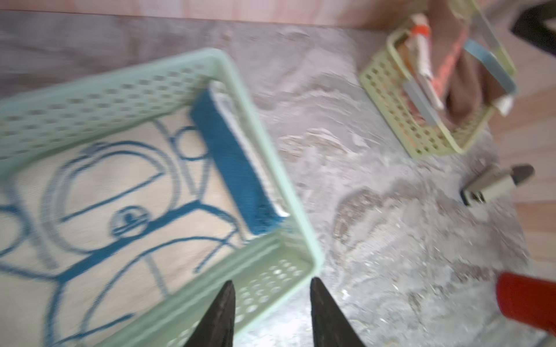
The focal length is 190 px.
Question: In a straight line, how far is the pale green basket at column 53, row 118 from the fingertips? Reply in plain English.
Answer: Around 24.7 centimeters to the pale green basket at column 53, row 118.

Question: is the white towel at column 120, row 217 left of the jaws
Return a boolean.
Answer: True

Question: Quick check: fingertips to the white towel at column 120, row 217, along the approach axis, how far? Answer in a sentence.
Answer: It's 11.4 centimeters.

